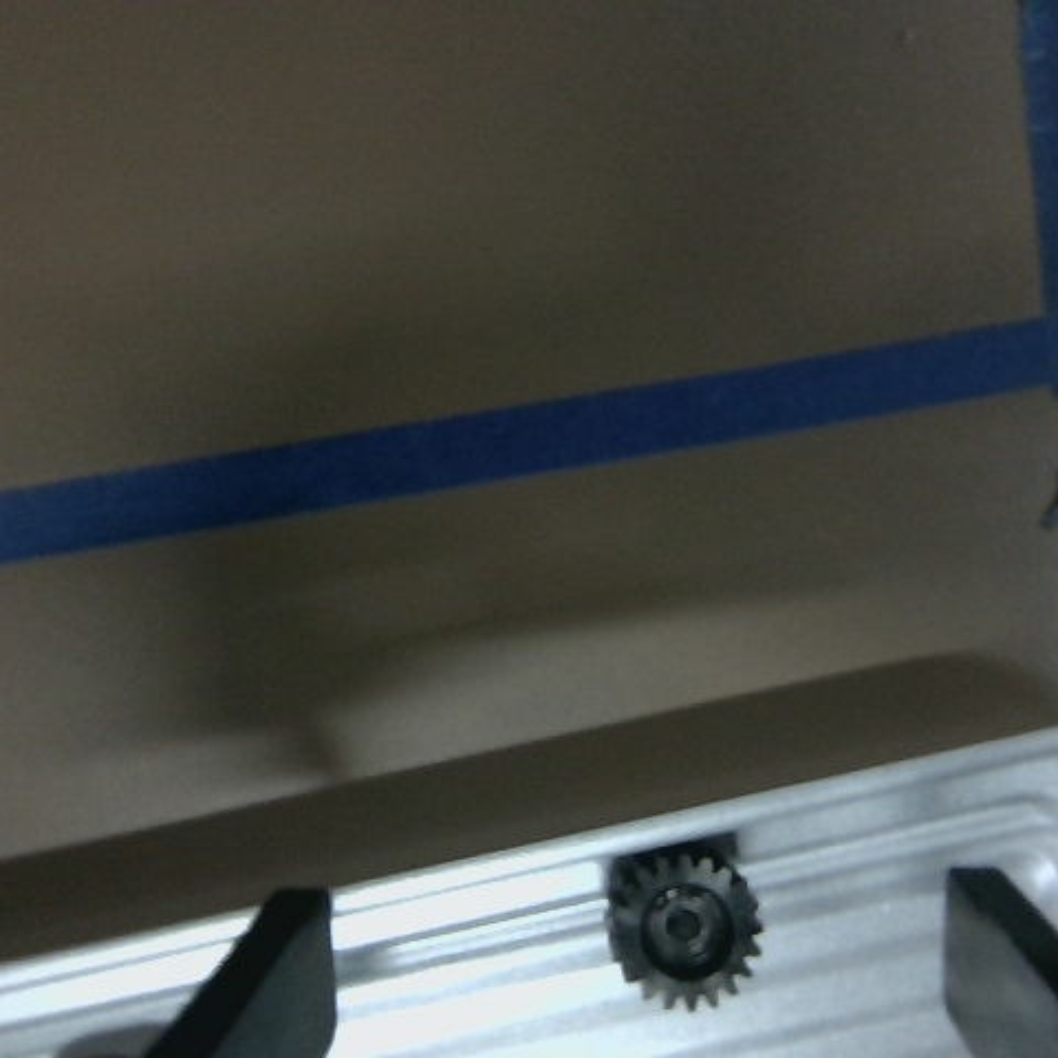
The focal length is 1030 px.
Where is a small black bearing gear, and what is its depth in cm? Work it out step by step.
Location: (682, 915)
Edges: (674, 852), (696, 1005)
Size in pixels = sqrt((696 - 674)^2 + (1005 - 852)^2) = 155 px
True size: about 2.1 cm
Distance from the camera = focal length * true size / size in pixels = 1030 * 2.1 / 155 = 14.0 cm
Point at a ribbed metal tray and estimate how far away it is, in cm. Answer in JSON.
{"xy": [481, 957], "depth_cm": 15.4}
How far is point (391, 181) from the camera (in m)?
0.140
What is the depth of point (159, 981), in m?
0.150
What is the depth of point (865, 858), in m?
0.156
